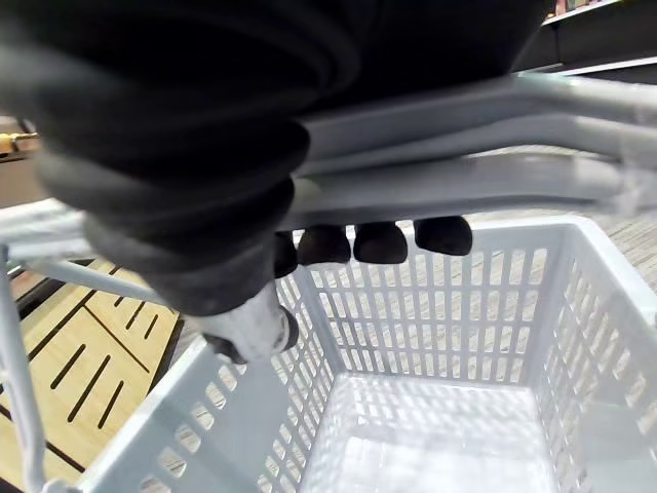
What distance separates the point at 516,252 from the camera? 24.2 cm
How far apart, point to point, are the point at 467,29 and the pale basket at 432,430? 33.0 cm
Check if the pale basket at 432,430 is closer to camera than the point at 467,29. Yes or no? no
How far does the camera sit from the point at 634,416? 13.8 cm
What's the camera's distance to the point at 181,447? 17.9 cm
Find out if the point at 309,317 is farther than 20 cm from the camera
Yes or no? yes
